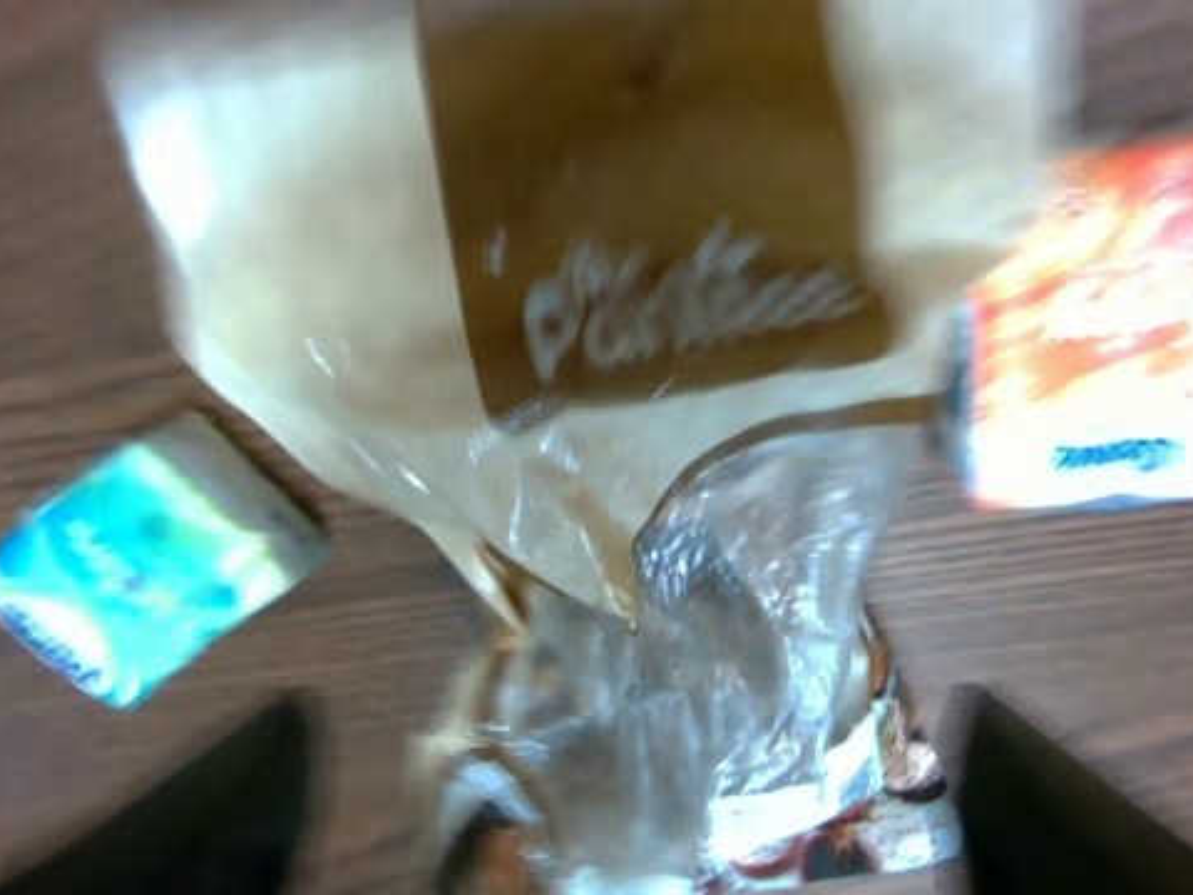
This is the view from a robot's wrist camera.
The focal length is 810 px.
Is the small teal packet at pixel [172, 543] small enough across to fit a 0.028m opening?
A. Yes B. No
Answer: B.
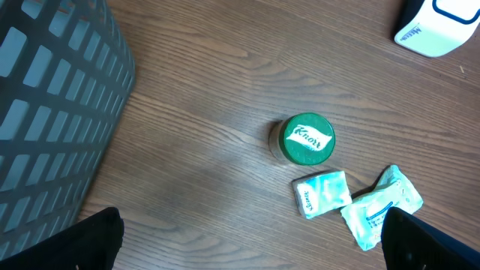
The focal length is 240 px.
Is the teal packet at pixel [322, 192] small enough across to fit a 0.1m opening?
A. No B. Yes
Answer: B.
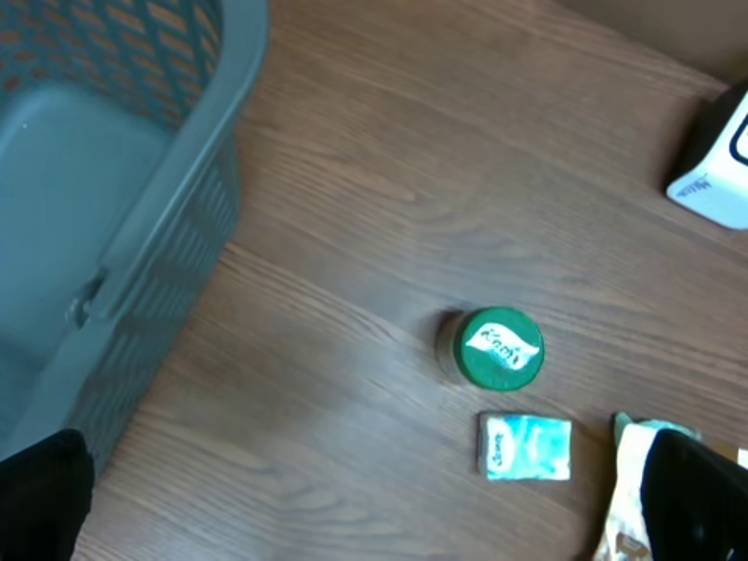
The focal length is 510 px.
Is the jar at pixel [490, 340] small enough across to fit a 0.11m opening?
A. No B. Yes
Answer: B.
